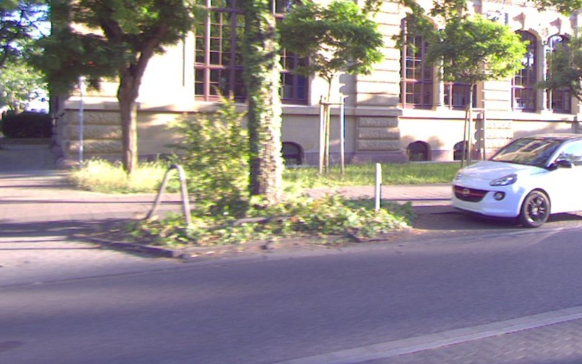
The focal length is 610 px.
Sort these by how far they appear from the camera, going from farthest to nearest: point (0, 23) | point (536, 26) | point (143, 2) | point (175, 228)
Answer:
point (0, 23), point (536, 26), point (143, 2), point (175, 228)

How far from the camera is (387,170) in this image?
16.9m

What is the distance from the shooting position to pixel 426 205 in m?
11.0

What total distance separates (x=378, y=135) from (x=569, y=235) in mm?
13475

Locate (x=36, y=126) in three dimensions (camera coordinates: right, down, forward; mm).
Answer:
(-16588, -3649, 44016)

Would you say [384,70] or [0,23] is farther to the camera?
[0,23]

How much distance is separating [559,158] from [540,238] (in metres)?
2.07

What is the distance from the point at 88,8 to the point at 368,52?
6592 mm

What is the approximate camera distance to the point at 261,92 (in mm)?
8884

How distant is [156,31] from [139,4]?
821mm

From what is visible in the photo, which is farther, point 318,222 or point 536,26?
point 536,26

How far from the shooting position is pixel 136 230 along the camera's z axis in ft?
27.9

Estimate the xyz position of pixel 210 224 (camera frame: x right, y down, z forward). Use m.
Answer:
(-1.01, 0.51, 8.42)

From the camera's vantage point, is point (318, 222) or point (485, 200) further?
point (485, 200)

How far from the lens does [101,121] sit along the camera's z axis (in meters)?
18.5

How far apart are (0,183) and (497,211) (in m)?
10.6

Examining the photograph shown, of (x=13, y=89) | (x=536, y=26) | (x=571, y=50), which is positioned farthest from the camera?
(x=13, y=89)

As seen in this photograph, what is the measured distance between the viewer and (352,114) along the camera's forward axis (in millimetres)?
21340

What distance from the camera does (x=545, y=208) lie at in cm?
942

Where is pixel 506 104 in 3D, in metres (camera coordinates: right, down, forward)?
(9.16, -3.10, 24.75)

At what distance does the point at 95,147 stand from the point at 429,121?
12.1 metres

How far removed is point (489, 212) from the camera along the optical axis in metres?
9.64

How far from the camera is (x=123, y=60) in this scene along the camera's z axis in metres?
14.0
